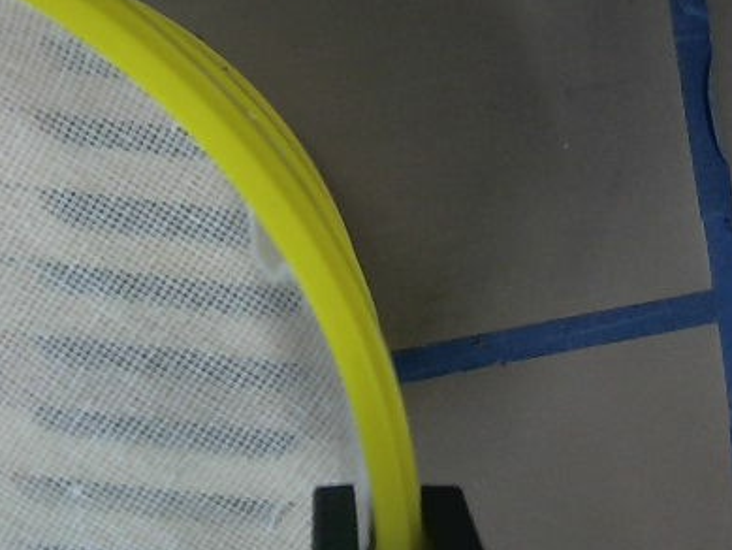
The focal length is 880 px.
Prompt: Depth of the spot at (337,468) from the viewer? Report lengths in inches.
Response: 6.5 in.

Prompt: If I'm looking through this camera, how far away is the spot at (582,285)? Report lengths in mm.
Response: 256 mm.

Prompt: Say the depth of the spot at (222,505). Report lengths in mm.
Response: 168 mm.

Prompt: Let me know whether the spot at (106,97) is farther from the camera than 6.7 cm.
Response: Yes.

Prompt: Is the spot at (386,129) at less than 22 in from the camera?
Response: Yes.

